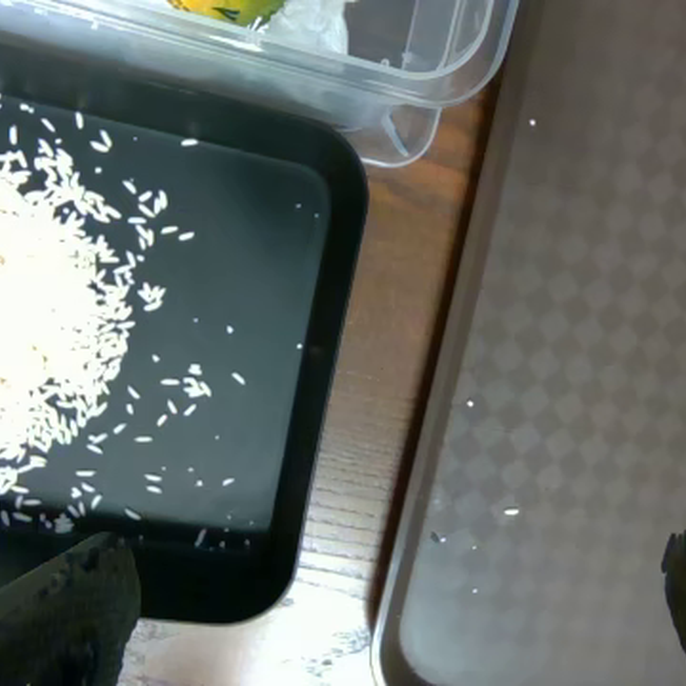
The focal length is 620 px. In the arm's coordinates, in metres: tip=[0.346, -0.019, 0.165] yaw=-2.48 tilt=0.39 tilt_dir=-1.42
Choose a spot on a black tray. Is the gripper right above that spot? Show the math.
Black tray: at (267, 187)
Spot straight below the gripper: (315, 378)
Error right in the picture: about -0.018 m
Error up in the picture: about 0.078 m
Picture right, in the arm's axes = (cos(yaw), sin(yaw)) = (cos(-2.48), sin(-2.48)) = (-0.789, -0.614)
Picture up, in the arm's axes = (-sin(yaw), cos(yaw)) = (0.614, -0.789)
Move = error right * picture right + error up * picture up = -0.018 * (-0.789, -0.614) + 0.078 * (0.614, -0.789) = (0.062, -0.050) m
New position = tip + move = (0.346, -0.019) + (0.062, -0.050) = (0.408, -0.069) m
Distance to move = sqrt(0.062^2 + (-0.050)^2) = 0.080 m
Lined up (within 0.02 m)? 0.080 >= 0.02, so no
